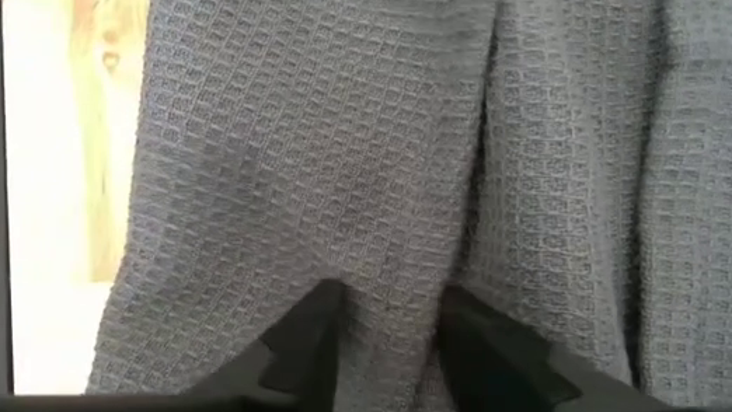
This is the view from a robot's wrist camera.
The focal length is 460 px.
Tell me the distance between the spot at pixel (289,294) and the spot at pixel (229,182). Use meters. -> 0.029 meters
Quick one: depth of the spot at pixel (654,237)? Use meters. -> 0.106 meters
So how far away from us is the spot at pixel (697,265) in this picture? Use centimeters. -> 10.4 centimeters
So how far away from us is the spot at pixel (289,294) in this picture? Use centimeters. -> 10.5 centimeters
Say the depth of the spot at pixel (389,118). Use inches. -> 4.1 inches
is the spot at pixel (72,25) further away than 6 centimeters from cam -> yes
